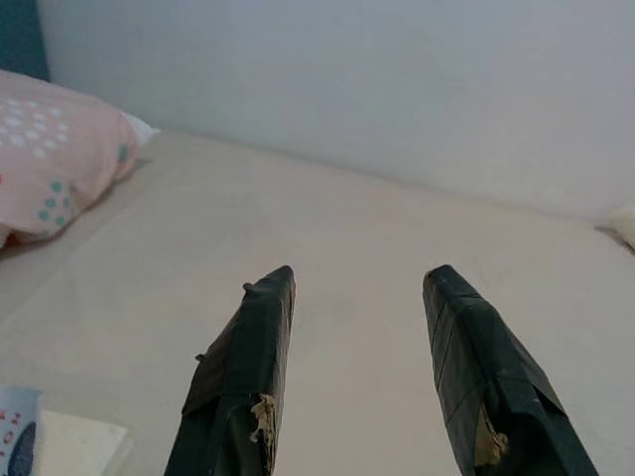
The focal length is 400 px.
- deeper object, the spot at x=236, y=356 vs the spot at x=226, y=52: spot at x=226, y=52
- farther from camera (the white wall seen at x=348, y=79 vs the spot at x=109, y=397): white wall seen at x=348, y=79
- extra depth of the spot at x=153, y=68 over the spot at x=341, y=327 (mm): 423
